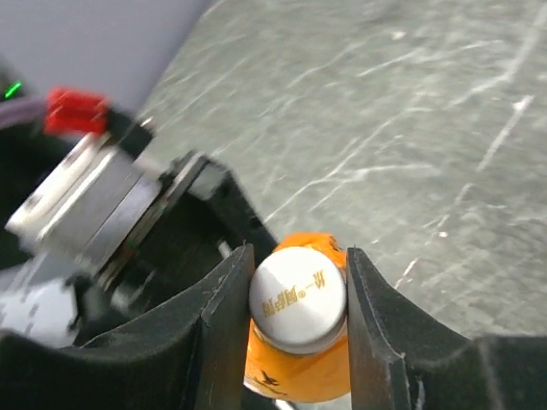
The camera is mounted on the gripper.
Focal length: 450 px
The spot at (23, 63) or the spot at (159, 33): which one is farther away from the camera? the spot at (159, 33)
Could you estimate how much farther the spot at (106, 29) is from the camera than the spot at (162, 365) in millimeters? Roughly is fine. 614 millimeters
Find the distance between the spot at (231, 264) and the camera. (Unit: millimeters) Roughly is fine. 124 millimeters
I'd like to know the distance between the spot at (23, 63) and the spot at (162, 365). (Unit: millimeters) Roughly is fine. 682 millimeters
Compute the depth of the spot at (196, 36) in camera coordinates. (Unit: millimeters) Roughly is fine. 732 millimeters
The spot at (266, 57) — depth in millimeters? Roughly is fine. 651 millimeters
